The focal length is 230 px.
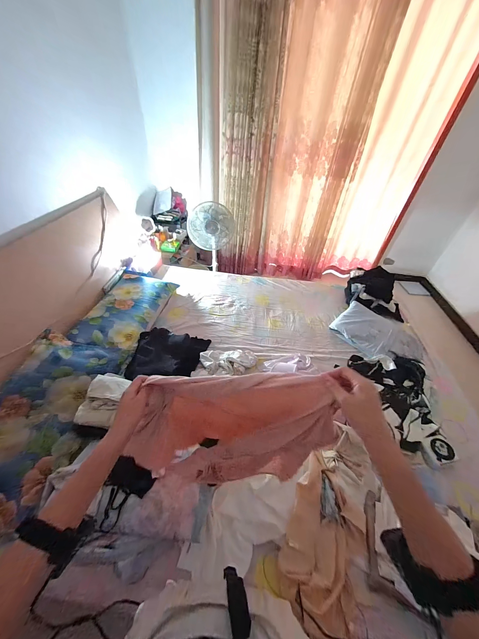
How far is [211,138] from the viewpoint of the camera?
6.869ft

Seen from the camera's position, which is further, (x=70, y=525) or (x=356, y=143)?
(x=356, y=143)

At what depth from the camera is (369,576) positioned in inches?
28.38

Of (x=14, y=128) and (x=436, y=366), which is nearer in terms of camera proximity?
(x=14, y=128)

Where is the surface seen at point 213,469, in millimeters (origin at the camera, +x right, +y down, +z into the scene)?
(-85, 483, 739)

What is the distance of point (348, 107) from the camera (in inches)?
73.07

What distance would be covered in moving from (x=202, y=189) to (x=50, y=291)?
5.908 ft

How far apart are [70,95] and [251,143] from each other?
1.274m

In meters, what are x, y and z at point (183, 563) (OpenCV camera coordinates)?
(-0.179, 0.782, 0.735)

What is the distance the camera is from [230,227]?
6.049ft

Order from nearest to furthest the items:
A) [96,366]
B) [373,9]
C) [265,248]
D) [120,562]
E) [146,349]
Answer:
1. [120,562]
2. [96,366]
3. [146,349]
4. [373,9]
5. [265,248]

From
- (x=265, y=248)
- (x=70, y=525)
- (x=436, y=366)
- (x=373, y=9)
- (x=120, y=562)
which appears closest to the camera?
(x=70, y=525)

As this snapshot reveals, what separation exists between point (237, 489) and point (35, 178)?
1.742 metres

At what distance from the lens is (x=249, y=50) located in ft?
5.304

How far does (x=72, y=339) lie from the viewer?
112.6 centimetres

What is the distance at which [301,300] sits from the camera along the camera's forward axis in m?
1.723

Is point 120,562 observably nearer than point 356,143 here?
Yes

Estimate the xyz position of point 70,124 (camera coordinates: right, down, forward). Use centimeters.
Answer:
(-104.0, -119.7, 140.8)

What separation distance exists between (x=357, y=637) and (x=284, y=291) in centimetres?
160.0

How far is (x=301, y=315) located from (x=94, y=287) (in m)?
1.380

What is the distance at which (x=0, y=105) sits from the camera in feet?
3.383

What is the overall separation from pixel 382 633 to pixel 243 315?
137.9 cm

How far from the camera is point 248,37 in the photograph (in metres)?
1.578
